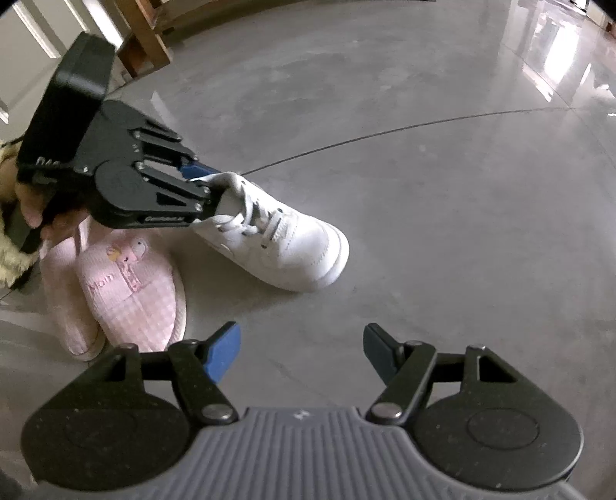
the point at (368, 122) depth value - 12 in
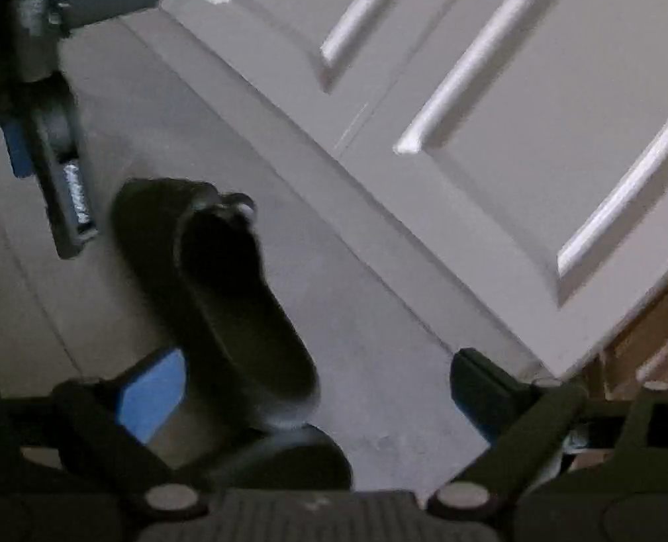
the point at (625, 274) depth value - 19 in
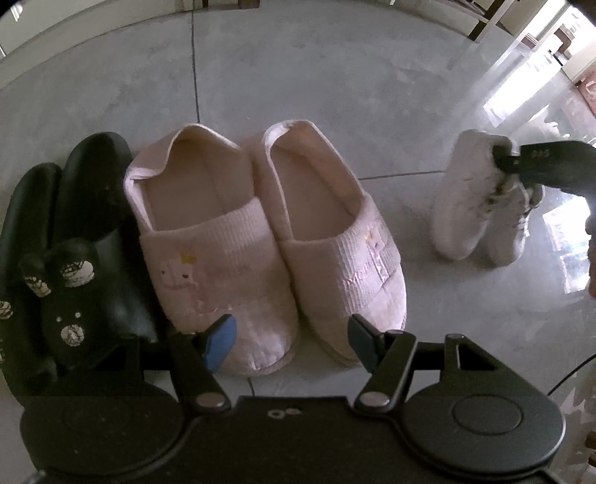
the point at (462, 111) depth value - 15 in
